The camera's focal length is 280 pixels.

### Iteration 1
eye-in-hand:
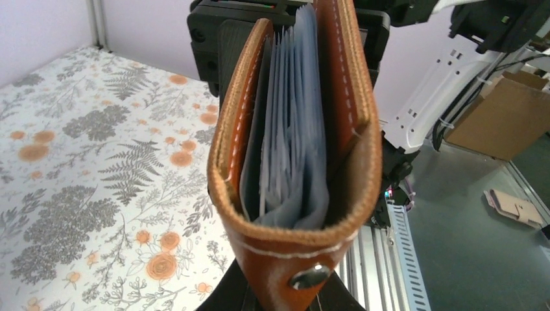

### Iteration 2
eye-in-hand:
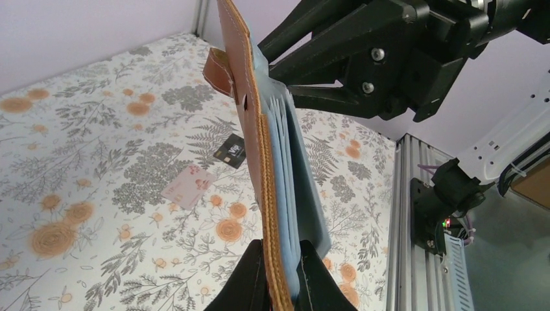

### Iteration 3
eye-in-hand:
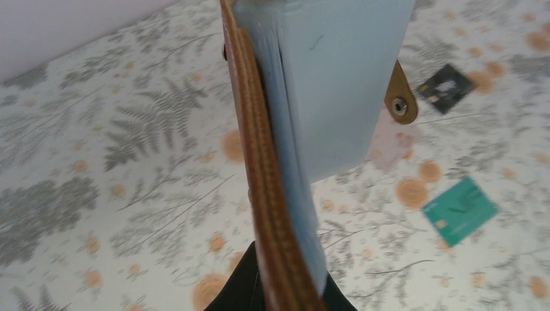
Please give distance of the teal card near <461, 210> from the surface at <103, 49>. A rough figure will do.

About 0.52m, straight-line.

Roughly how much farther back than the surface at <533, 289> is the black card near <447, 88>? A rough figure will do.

That's about 0.10m.

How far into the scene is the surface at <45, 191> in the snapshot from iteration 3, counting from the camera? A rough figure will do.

0.32m or so.

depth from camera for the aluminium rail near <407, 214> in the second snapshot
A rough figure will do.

Estimated at 0.59m.

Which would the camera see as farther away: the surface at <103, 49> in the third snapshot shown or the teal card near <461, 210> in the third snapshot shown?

Probably the surface at <103, 49> in the third snapshot shown.

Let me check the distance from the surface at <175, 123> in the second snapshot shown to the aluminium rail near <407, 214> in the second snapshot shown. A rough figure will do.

About 0.51m, straight-line.

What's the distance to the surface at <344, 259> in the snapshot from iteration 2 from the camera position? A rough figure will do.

0.46m from the camera.

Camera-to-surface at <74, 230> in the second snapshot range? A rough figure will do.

About 0.35m.

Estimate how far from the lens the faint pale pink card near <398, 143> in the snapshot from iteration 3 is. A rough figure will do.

Roughly 0.37m.

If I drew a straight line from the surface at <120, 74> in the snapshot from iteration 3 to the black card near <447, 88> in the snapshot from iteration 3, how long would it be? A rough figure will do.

~0.46m

